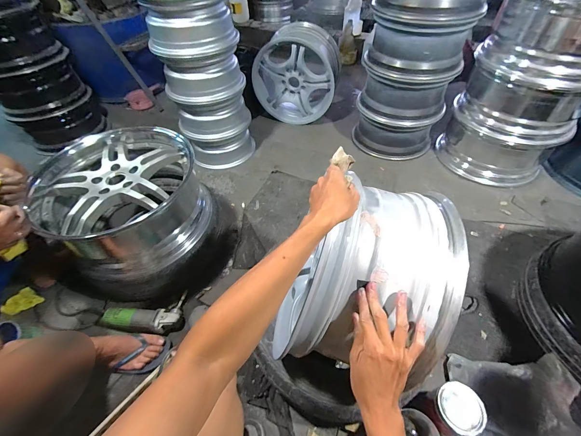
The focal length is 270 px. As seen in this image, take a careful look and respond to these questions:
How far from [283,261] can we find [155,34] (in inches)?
45.36

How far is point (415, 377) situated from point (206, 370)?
0.36 meters

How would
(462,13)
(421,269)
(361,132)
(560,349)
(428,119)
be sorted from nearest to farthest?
(421,269) → (560,349) → (462,13) → (428,119) → (361,132)

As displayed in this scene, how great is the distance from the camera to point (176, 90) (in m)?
1.20

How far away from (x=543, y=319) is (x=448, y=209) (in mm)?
568

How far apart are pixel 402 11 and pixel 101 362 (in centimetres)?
155.3

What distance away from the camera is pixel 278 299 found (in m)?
0.36

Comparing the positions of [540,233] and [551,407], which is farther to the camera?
[540,233]

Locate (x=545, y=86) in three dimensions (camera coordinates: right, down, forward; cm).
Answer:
(94.8, -48.9, 101.3)

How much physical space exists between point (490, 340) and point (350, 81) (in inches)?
71.68

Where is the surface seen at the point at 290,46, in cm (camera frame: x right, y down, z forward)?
(0.3, -86.7, 137.5)

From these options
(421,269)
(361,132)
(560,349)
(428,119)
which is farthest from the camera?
(361,132)

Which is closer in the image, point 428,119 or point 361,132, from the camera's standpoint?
point 428,119

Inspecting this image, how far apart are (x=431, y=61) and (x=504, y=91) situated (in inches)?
12.48

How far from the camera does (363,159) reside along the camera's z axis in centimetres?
141.3

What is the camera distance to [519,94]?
1079 mm

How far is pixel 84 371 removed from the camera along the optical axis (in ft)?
2.46

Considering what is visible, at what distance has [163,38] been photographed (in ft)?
3.47

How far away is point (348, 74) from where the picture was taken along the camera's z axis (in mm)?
1982

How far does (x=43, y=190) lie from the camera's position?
0.87 m

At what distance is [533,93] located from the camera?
3.441 feet

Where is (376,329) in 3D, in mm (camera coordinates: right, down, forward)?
(132, 170, 417)

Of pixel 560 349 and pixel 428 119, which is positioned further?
pixel 428 119
